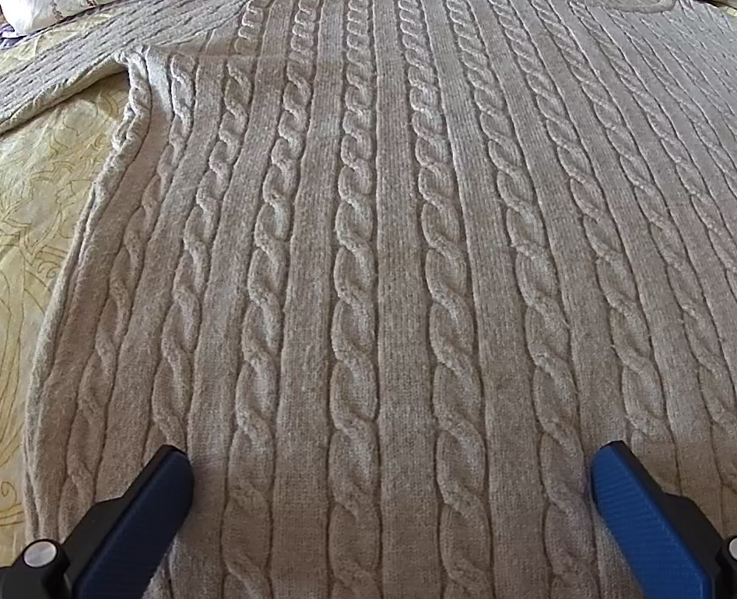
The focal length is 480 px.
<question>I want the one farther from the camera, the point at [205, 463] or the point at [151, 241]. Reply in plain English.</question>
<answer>Of the point at [205, 463] and the point at [151, 241], the one with the larger depth is the point at [151, 241].</answer>
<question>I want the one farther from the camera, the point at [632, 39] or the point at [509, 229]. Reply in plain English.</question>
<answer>Of the point at [632, 39] and the point at [509, 229], the one with the larger depth is the point at [632, 39].</answer>
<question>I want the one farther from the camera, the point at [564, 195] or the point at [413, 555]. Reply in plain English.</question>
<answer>Of the point at [564, 195] and the point at [413, 555], the one with the larger depth is the point at [564, 195].</answer>
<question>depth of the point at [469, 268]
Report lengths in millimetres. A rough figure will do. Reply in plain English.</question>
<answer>The point at [469, 268] lies at roughly 134 millimeters from the camera.</answer>
